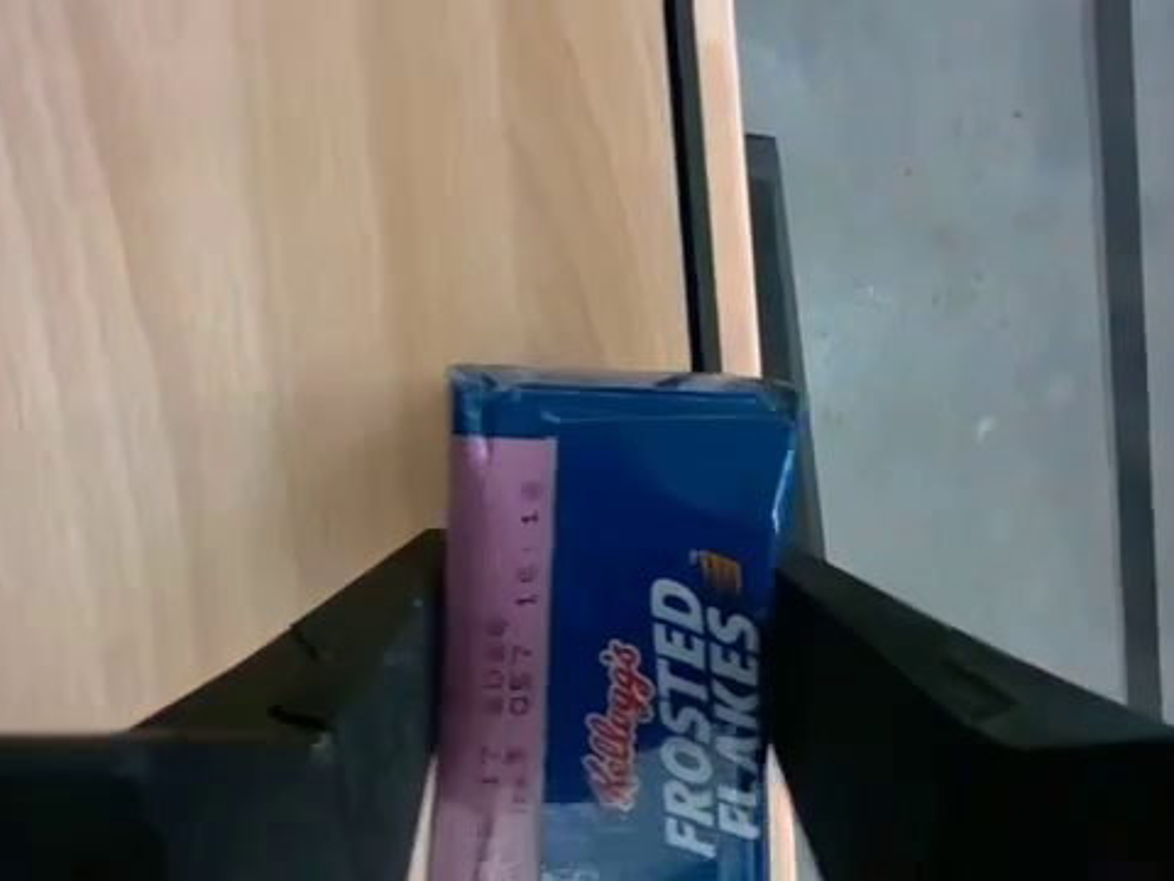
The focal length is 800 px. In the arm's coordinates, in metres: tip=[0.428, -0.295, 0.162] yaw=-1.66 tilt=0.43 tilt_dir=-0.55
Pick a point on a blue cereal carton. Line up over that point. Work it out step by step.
Blue cereal carton: at (624, 468)
Where the gripper would land: (616, 576)
Gap right in the picture ≈ -0.006 m
Gap up in the picture ≈ 0.015 m
Picture right, in the arm's axes = (cos(yaw), sin(yaw)) = (cos(-1.66), sin(-1.66)) = (-0.089, -0.996)
Picture up, in the arm's axes = (-sin(yaw), cos(yaw)) = (0.996, -0.089)
Move = gap right × picture right + gap up × picture up = -0.006 × (-0.089, -0.996) + 0.015 × (0.996, -0.089) = (0.015, 0.005) m
Goal = tip + move = (0.428, -0.295) + (0.015, 0.005) = (0.443, -0.290) m
Length of the move = √(0.015² + 0.005²) = 0.016 m
Lined up to begin with (within 0.02 m)? 0.016 < 0.02, so yes
